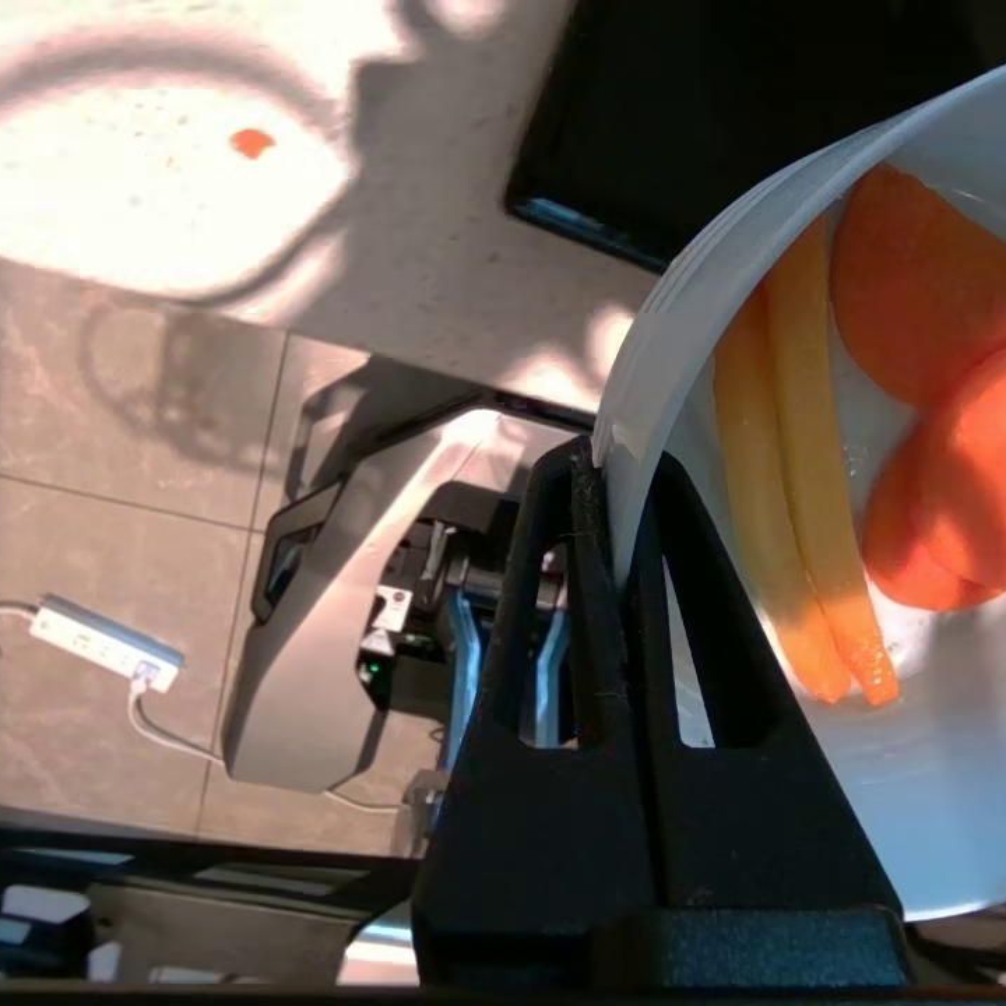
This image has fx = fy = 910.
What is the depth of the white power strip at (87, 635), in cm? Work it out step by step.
Real size ≈ 21.3 cm
Edges: (36, 612), (176, 675)
Apparent size = sqrt((176 - 36)^2 + (675 - 612)^2) = 154 px
Depth = focal length * real size / apparent size = 910 * 21.3 / 154 = 125.9 cm
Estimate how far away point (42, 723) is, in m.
1.423
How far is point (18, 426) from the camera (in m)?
1.177
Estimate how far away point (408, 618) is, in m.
1.098
